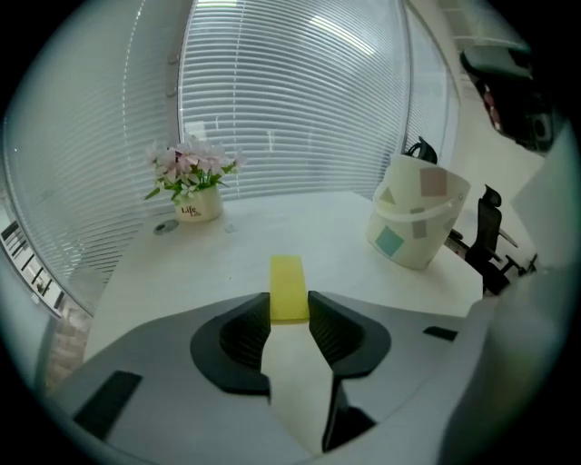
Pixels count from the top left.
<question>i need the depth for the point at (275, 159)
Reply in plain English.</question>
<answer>The z-distance from the camera to the point at (275, 159) is 42.9 cm.</answer>
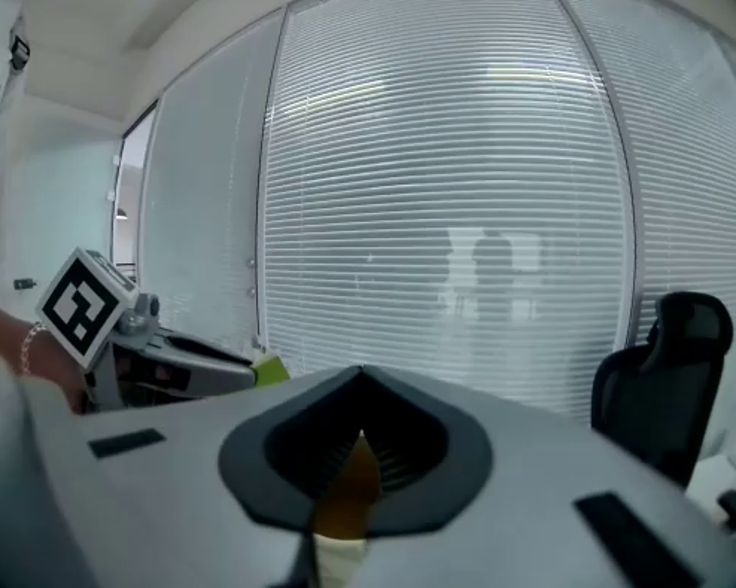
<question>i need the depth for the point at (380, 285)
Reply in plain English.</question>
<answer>The z-distance from the camera to the point at (380, 285) is 58.9 cm.</answer>
